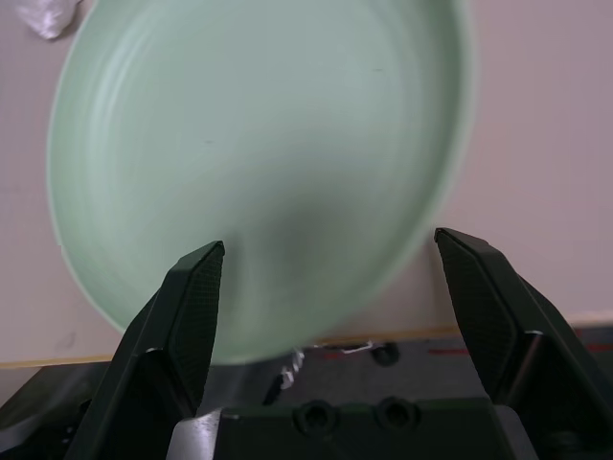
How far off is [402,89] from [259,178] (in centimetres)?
6.9

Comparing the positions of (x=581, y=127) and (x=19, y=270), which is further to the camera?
(x=19, y=270)

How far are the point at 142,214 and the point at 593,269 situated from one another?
0.613 feet

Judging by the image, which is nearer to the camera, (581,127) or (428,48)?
(581,127)

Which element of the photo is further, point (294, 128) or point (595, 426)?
point (294, 128)

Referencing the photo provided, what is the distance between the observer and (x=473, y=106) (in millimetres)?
134

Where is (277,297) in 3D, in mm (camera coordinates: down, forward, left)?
(28, 155, 11)

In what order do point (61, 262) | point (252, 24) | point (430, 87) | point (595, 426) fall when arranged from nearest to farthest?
point (595, 426) → point (430, 87) → point (252, 24) → point (61, 262)

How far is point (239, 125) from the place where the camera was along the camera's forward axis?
17.3cm

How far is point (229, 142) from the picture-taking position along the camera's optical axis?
0.573ft

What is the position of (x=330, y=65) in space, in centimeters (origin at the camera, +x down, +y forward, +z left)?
(-6.9, 15.8, -1.2)

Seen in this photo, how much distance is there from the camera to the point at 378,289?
14.0cm

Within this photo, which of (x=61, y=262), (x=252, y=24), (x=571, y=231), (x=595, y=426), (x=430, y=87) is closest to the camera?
(x=595, y=426)

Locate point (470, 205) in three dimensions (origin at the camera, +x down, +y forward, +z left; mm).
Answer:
(-8, 130, -58)

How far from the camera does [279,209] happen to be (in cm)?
16.0

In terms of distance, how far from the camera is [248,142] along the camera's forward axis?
0.170 m

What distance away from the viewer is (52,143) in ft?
0.635

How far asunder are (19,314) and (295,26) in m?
0.227

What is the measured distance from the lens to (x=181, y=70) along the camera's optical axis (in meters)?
0.192

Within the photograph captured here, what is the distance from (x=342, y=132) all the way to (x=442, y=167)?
42 millimetres

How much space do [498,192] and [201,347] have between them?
0.350 ft

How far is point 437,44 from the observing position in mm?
142
